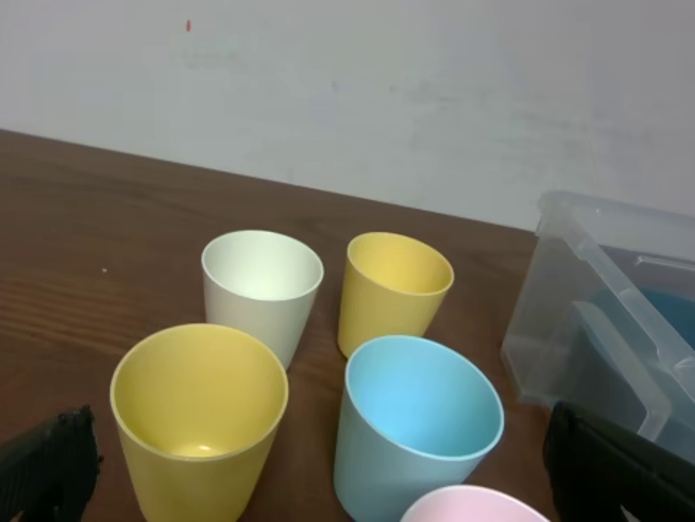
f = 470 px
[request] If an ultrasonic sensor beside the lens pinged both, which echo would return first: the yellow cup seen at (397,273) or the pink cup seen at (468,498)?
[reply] The pink cup
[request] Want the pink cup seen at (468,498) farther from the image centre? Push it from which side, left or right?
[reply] Left
